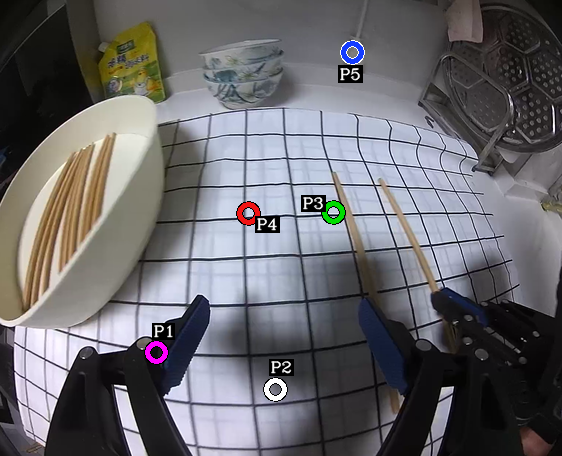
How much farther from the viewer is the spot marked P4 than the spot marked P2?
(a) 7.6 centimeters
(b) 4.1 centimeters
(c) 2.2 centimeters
a
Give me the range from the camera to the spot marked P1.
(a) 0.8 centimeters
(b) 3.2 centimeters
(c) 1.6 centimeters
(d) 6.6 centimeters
d
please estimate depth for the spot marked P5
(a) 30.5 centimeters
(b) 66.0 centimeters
a
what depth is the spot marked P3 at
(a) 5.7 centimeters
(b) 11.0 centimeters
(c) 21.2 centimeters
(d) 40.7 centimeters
c
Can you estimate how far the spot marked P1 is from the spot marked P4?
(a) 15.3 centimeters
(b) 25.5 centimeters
a
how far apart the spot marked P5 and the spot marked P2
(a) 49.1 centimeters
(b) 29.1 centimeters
a
